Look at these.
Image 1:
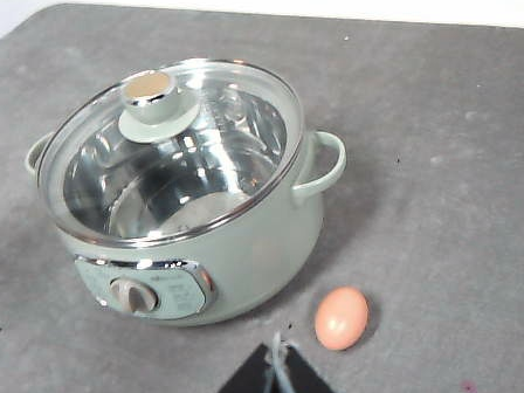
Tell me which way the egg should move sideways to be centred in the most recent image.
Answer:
left
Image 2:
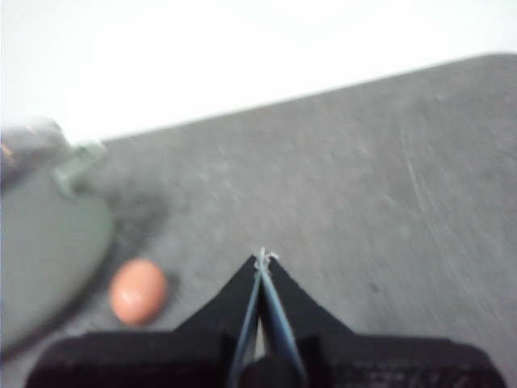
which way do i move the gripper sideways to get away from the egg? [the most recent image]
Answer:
right
